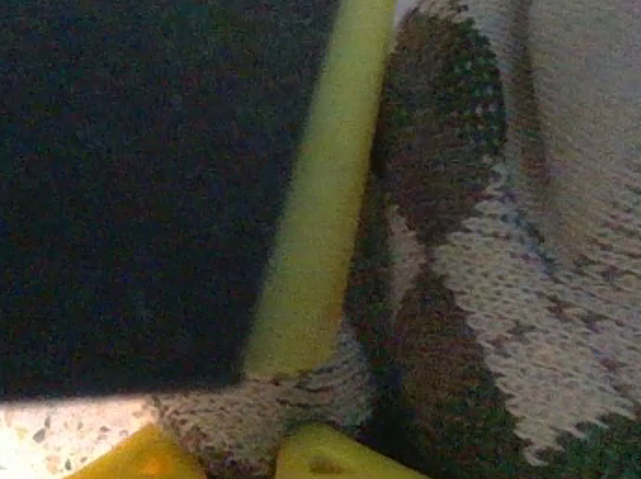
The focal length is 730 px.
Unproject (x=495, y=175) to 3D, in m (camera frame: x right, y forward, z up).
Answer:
(0.019, 0.084, 0.007)

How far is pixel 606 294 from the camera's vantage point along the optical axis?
0.076 m

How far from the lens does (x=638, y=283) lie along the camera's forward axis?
7.5cm

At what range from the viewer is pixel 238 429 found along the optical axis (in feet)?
0.274

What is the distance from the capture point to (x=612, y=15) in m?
0.082

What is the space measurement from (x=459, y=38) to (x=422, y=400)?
0.044 metres

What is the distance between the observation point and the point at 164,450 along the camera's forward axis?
0.275 feet

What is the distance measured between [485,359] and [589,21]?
4.0 cm

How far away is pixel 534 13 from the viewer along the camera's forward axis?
0.091m

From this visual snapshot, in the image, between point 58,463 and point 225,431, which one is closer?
point 225,431

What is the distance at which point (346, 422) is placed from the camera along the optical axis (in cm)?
8.8

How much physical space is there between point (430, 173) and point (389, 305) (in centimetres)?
1.7

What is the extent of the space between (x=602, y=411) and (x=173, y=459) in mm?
45

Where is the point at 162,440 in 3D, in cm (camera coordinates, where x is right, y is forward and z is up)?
(-1.9, 8.6, -2.4)

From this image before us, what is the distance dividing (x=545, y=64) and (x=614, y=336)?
0.033 metres

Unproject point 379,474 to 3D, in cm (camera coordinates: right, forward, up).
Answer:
(0.6, 7.9, -2.5)

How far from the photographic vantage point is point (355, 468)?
3.18 inches

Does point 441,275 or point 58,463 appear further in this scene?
point 58,463

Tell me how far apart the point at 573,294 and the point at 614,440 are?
0.048 feet

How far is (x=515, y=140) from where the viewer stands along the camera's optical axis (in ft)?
0.278
